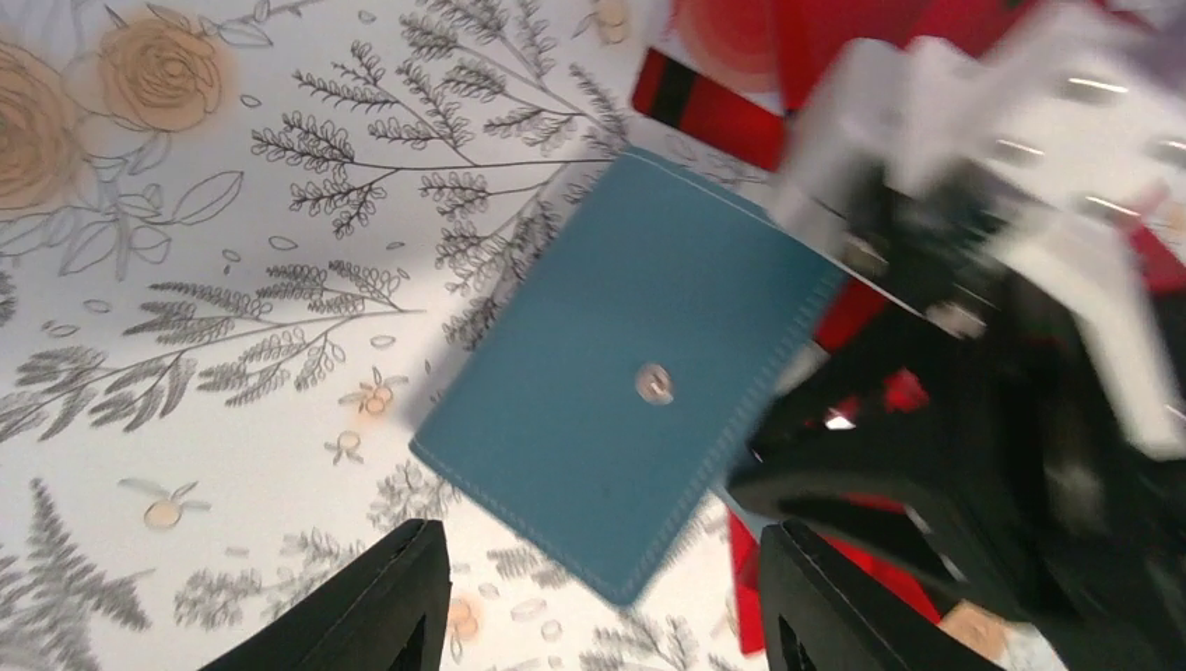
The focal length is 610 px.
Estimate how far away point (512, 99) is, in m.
0.172
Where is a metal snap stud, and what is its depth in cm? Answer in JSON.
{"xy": [652, 383], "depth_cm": 15.3}
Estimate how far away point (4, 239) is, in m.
0.147
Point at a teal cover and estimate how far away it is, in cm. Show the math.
Pixel: (673, 285)
Edges: (515, 530), (750, 201)
Size in the image = √((750 − 515)² + (530 − 201)²) = 404 px
Actual size ≈ 10.5 cm
Distance from the camera = focal length × actual size ÷ size in the image = 610 × 10.5 ÷ 404 = 15.9 cm
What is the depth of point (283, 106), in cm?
15.8
